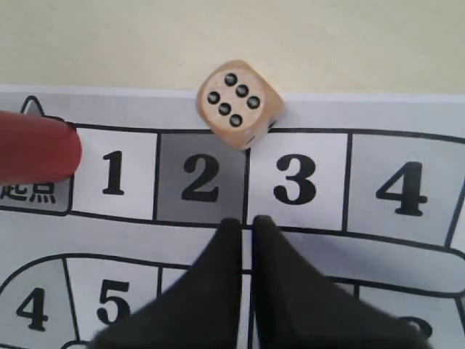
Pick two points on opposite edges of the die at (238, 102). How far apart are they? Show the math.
Actual size ≈ 2.9 cm
Endpoints: (212, 129), (263, 78)
Size in the image = √((263 - 212)² + (129 - 78)²) = 72 px
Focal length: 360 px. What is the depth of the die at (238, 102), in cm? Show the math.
Distance from the camera = focal length × actual size / size in the image = 360 × 2.9 / 72 = 14.5 cm
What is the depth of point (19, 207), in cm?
19.9
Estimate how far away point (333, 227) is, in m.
0.161
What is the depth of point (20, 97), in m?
0.199
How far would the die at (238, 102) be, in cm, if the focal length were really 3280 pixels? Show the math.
Distance from the camera = focal length × actual size / size in the image = 3280 × 2.9 / 72 = 132.1 cm
